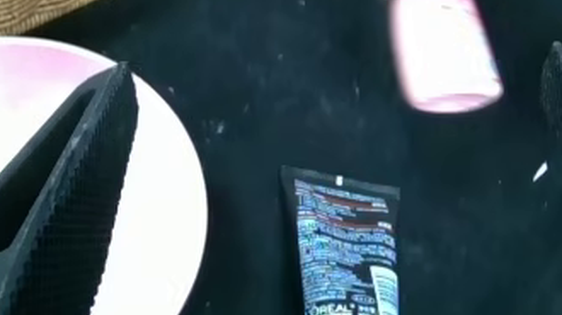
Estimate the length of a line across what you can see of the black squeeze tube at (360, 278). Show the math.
True size ≈ 5.0 cm
Edge pixels: (302, 278), (395, 278)
Size in the image = 395 − 302 = 93 px
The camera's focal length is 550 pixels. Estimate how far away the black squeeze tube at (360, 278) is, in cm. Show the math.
Distance from the camera = focal length × true size / size in the image = 550 × 5.0 / 93 = 29.6 cm
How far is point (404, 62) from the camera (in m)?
0.28
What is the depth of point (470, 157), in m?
0.37
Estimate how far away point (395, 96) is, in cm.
37.5
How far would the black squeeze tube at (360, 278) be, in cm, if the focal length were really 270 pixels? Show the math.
Distance from the camera = focal length × true size / size in the image = 270 × 5.0 / 93 = 14.5 cm
